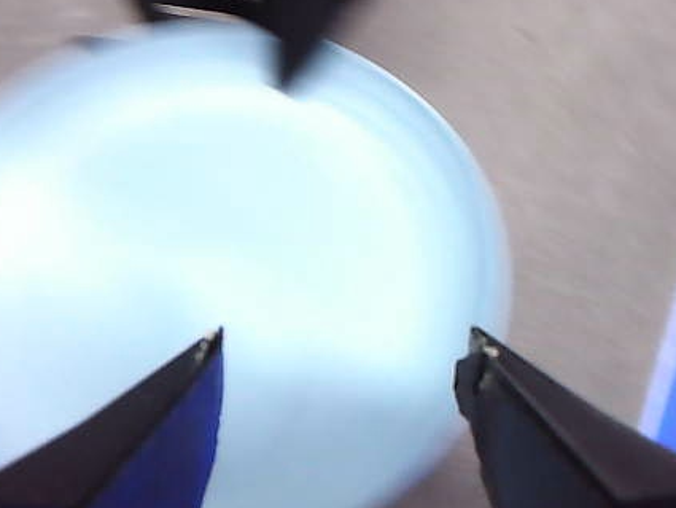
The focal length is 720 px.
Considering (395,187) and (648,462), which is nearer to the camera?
(648,462)

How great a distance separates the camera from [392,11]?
1.650 feet

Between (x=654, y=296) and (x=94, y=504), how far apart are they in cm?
32.4

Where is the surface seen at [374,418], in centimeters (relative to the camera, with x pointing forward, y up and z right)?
(28.9, -6.4, 1.4)

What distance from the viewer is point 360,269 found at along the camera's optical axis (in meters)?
0.300

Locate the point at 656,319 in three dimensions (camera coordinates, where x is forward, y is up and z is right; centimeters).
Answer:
(34.4, -3.1, 15.1)

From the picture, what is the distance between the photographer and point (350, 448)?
11.20 inches

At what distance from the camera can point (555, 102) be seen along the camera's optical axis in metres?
0.423

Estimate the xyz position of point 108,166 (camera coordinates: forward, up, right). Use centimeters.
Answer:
(29.2, 3.5, -9.3)

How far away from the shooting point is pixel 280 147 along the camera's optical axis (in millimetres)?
312

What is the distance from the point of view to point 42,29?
23.70 inches

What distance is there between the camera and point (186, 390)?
10.6 centimetres

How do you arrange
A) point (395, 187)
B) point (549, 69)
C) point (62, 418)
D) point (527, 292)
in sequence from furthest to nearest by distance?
1. point (549, 69)
2. point (527, 292)
3. point (395, 187)
4. point (62, 418)

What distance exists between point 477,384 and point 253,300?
0.170m

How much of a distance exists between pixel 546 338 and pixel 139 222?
197mm

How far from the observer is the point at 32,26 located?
1.990ft

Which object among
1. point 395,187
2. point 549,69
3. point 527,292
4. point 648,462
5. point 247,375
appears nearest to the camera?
point 648,462

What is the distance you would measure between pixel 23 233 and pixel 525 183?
0.256 m

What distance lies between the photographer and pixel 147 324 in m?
0.273

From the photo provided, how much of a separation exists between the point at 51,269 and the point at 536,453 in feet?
0.734

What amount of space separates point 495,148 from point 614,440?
0.341 metres

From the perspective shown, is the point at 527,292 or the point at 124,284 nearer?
the point at 124,284

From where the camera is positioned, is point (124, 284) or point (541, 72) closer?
point (124, 284)
